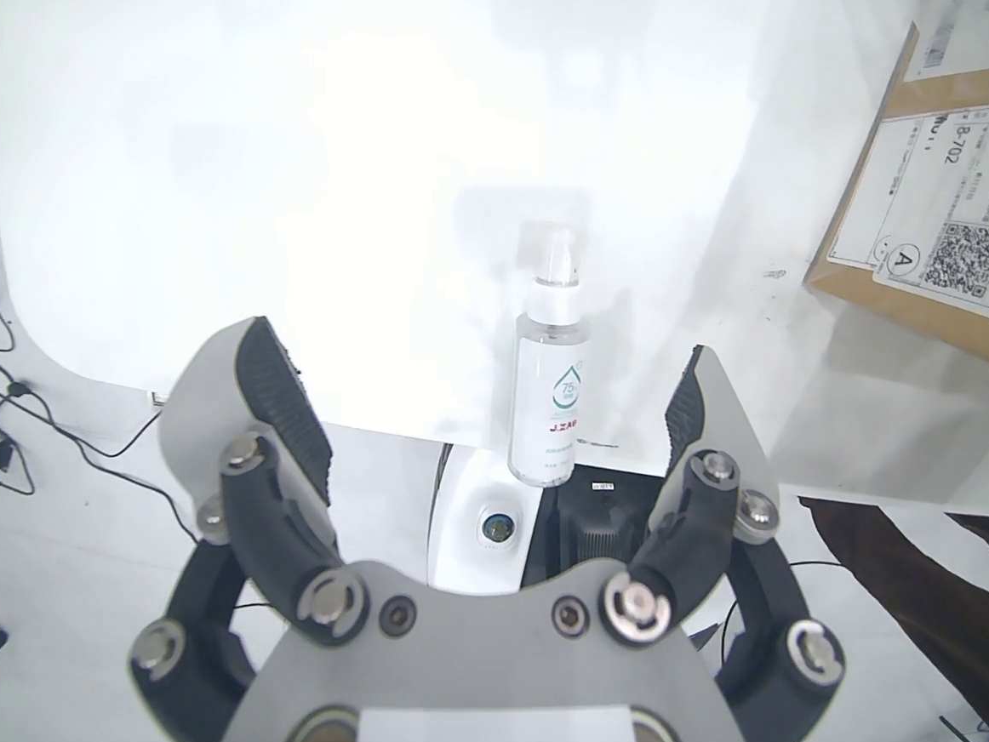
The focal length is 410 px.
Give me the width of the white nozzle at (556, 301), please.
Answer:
0.8 inches
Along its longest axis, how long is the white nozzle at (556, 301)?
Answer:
1.7 inches
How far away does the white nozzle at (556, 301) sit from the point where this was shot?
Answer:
7.7 inches
